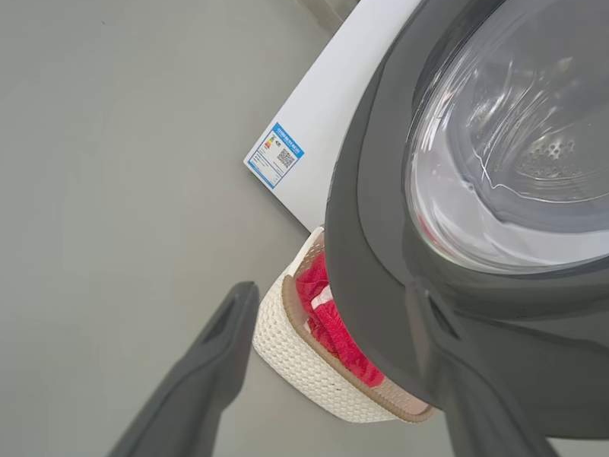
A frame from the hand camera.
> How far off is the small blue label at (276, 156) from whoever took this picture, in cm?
65.2 cm
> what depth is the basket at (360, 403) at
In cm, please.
48.7 cm
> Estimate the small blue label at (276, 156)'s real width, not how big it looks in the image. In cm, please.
6.9 cm
